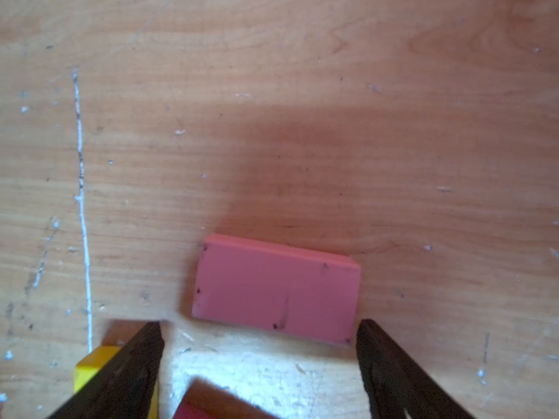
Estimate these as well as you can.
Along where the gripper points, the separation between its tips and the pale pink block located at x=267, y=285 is 0.7 cm.
